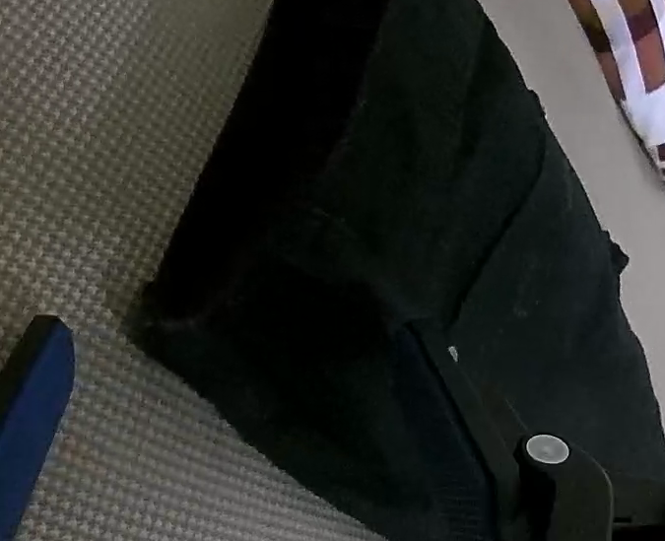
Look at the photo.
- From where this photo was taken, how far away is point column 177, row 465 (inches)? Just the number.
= 5.8
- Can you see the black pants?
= Yes
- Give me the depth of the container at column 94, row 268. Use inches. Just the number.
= No container in view
